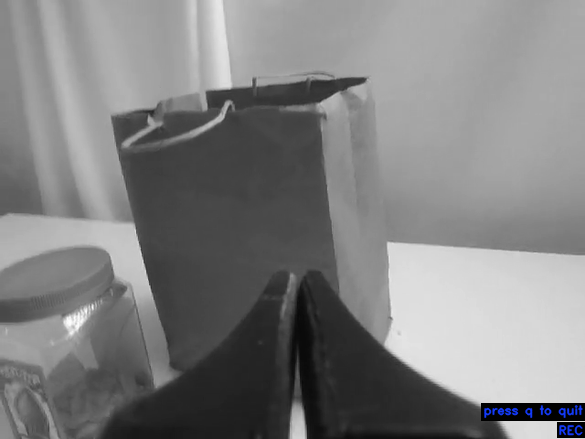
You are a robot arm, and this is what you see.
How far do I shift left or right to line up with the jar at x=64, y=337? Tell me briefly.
From here, 16.9cm to the left.
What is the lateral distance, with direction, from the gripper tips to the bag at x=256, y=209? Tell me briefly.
Roughly 2.7cm to the left.
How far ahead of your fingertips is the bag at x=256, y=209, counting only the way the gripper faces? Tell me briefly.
23.4cm.
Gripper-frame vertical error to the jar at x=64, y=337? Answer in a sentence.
You need 14.0cm down.
